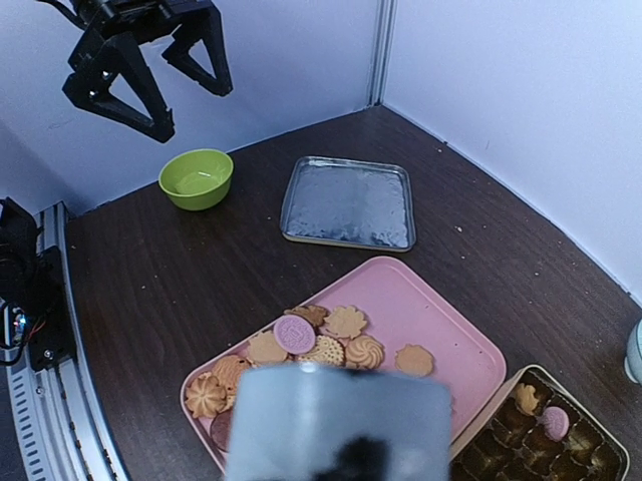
How far forward must the end effector still travel before its fingertips draw even with the pink tray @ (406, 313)?
(a) 48.1 centimetres
(b) 25.6 centimetres
b
Is the pink tray on the left or right of the gripper as seen in the photo?
(a) left
(b) right
b
